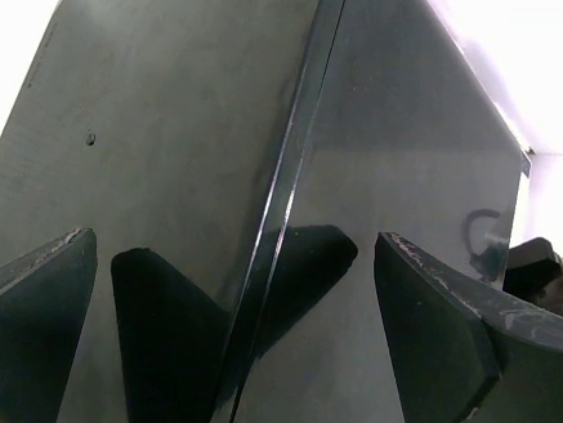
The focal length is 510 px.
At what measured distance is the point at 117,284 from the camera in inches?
5.50

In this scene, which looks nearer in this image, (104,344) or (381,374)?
(104,344)

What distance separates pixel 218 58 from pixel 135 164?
0.133 feet

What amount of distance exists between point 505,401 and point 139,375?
8.3cm

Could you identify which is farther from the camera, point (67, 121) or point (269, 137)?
point (67, 121)

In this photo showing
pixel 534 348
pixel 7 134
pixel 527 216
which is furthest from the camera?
pixel 527 216

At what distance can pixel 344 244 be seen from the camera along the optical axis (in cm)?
14.1

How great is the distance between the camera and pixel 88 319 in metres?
0.144

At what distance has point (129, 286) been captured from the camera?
13.6cm

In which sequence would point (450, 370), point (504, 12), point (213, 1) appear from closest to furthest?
point (450, 370) < point (213, 1) < point (504, 12)

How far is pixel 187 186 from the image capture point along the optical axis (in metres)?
0.132

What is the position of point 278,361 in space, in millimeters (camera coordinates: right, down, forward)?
(-1, 36, 123)

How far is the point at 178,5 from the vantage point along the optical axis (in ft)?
0.544

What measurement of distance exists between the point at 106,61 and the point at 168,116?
0.195 feet

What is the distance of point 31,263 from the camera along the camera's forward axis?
11.1 centimetres

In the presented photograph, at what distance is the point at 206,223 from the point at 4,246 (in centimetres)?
11.8

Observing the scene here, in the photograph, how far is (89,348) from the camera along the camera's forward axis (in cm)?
14.0

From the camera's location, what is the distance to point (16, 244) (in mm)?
189

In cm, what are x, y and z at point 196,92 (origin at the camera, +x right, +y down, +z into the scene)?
(-2.4, -3.4, 14.2)

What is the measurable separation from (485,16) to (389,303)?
1.963 feet

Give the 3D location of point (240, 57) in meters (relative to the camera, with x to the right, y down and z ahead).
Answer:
(-0.011, -0.042, 0.135)

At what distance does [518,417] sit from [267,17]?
107mm
